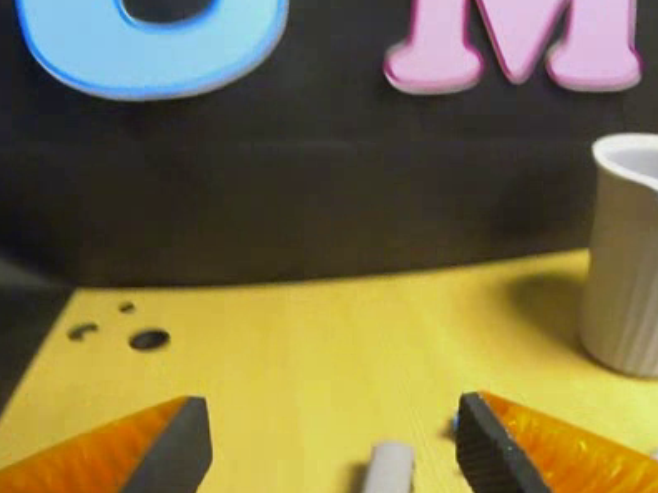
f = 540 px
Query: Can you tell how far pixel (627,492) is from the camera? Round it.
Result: 9 centimetres
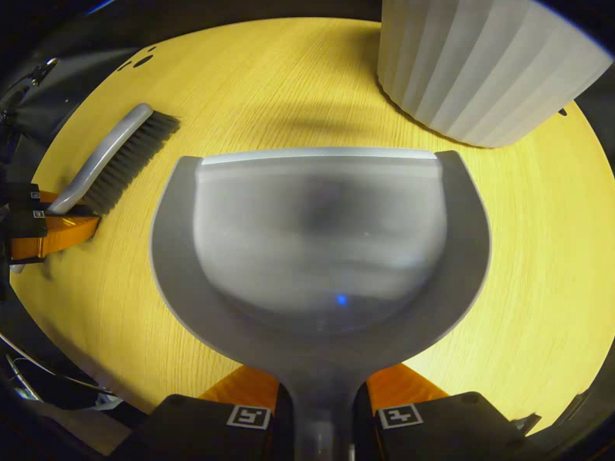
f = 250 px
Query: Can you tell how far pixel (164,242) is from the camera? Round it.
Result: 13 centimetres
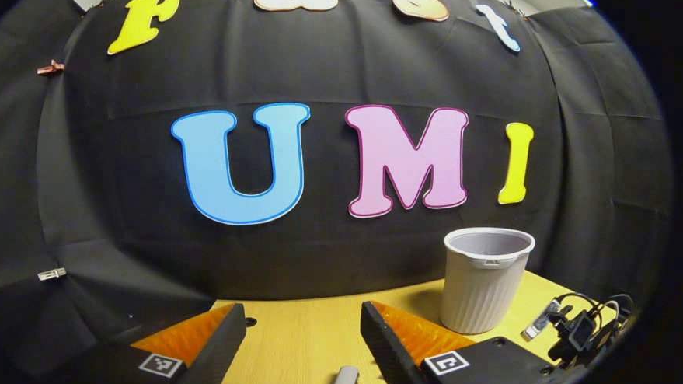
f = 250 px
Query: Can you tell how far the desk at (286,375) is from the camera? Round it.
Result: 36 centimetres
